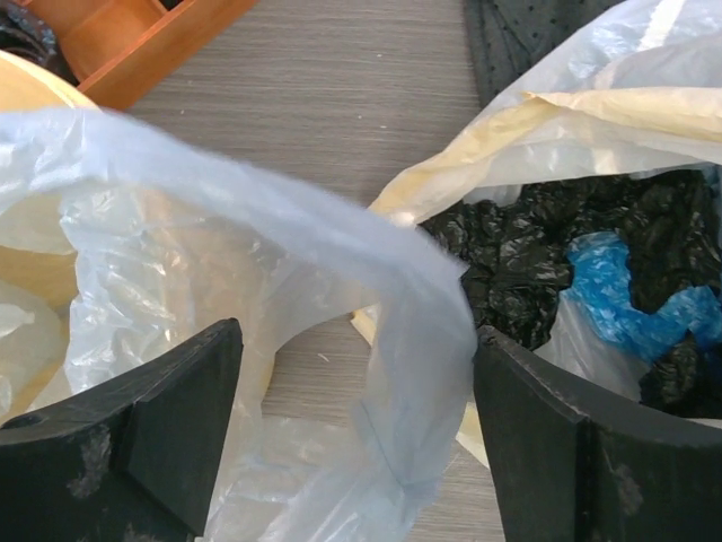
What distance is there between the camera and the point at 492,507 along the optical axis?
37.7 cm

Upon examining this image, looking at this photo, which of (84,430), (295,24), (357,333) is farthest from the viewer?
(295,24)

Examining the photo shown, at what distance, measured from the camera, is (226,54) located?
42.7 centimetres

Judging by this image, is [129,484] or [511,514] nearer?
[129,484]

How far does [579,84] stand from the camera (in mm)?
285

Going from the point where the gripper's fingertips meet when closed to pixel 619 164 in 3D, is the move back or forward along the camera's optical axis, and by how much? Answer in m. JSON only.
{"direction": "forward", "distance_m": 0.115}

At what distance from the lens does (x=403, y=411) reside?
0.487 ft

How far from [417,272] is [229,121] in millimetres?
337

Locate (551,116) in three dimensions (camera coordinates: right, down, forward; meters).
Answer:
(0.097, -0.078, 0.247)

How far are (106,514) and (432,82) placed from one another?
16.17 inches

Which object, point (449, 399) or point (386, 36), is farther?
point (386, 36)

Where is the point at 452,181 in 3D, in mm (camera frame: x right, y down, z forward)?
(60, -58, 316)

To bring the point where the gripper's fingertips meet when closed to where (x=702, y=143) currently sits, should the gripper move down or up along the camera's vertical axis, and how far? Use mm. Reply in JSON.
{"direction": "up", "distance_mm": 71}

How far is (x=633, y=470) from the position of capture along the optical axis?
61 mm

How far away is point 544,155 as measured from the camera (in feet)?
0.938

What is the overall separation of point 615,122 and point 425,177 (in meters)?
0.133

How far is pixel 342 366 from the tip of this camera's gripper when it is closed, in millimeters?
250

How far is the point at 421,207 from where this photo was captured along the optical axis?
35.9cm

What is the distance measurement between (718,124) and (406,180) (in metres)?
0.185

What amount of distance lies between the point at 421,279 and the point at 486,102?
0.305 metres

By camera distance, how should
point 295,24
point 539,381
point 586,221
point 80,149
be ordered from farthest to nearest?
point 295,24, point 586,221, point 80,149, point 539,381

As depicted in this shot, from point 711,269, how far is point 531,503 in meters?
0.255

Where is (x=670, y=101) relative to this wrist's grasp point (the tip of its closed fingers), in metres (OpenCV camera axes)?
(0.120, -0.084, 0.035)

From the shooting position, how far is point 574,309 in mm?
380

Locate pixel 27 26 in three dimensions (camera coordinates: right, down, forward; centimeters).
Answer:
(-24.9, -18.2, 36.4)

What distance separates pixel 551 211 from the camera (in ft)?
1.126
